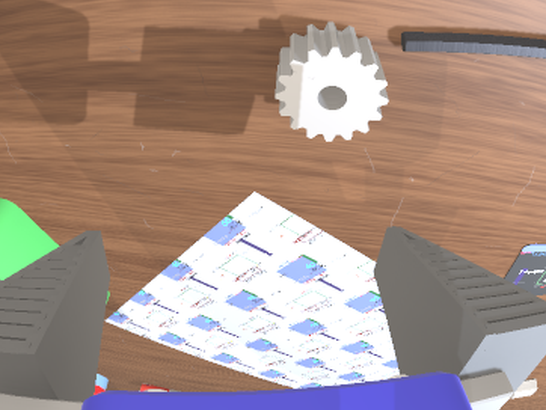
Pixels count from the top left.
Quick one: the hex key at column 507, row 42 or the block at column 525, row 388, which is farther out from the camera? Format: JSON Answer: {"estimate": "block"}
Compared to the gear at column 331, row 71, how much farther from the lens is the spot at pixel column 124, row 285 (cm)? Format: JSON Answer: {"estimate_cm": 14.2}
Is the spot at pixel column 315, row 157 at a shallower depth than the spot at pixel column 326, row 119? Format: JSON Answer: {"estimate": false}
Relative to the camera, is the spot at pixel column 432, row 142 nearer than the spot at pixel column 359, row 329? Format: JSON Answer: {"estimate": true}
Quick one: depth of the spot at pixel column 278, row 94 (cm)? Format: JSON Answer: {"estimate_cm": 11.3}
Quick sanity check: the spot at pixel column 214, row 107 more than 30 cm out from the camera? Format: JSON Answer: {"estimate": false}
